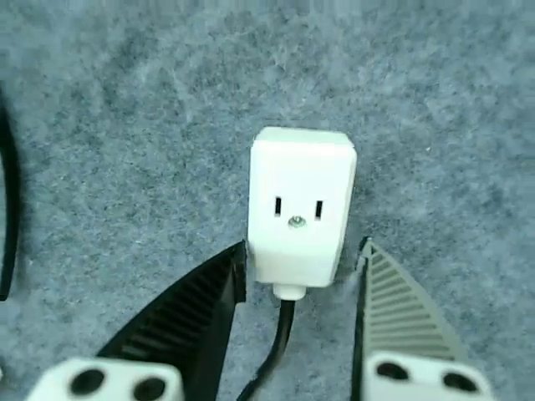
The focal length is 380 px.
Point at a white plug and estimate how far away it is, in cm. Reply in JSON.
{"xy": [302, 175], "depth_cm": 10.4}
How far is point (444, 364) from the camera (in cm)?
7.6
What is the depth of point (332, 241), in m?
0.112
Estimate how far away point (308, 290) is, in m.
0.149
